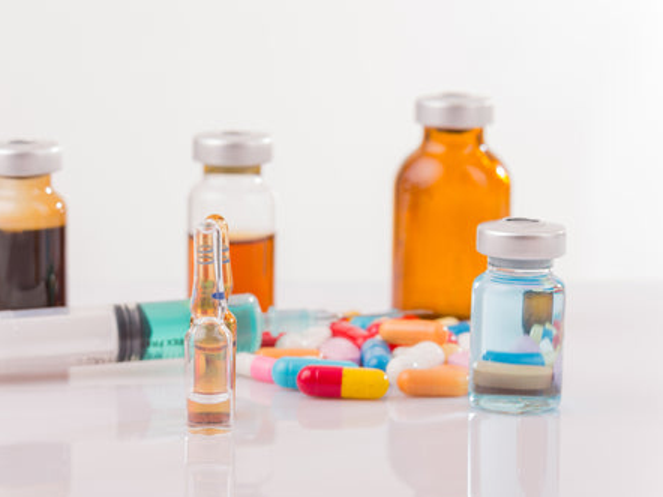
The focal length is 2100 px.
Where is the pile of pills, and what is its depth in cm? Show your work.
Location: (368, 358)
Edge pixels: (236, 364), (467, 355)
Apparent span = √((467 − 236)² + (364 − 355)²) = 231 px
Physical span ≈ 5.6 cm
Depth = focal length × physical span ÷ apparent span = 2100 × 5.6 ÷ 231 = 50.9 cm
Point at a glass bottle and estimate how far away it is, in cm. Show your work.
Location: (446, 204)
Edge pixels: (431, 310), (461, 96)
Apparent span = √((461 − 431)² + (310 − 96)²) = 216 px
Physical span ≈ 5.7 cm
Depth = focal length × physical span ÷ apparent span = 2100 × 5.7 ÷ 216 = 55.4 cm
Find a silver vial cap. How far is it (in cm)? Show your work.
Location: (521, 239)
Edge pixels: (477, 237), (564, 240)
Apparent span = √((564 − 477)² + (240 − 237)²) = 87 px
Physical span ≈ 1.9 cm
Depth = focal length × physical span ÷ apparent span = 2100 × 1.9 ÷ 87 = 45.9 cm
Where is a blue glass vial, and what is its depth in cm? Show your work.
Location: (518, 317)
Edge pixels: (513, 412), (521, 218)
Apparent span = √((521 − 513)² + (412 − 218)²) = 194 px
Physical span ≈ 4.4 cm
Depth = focal length × physical span ÷ apparent span = 2100 × 4.4 ÷ 194 = 47.6 cm
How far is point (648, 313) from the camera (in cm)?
57.7
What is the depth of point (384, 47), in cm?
73.4
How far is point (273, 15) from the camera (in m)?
0.72
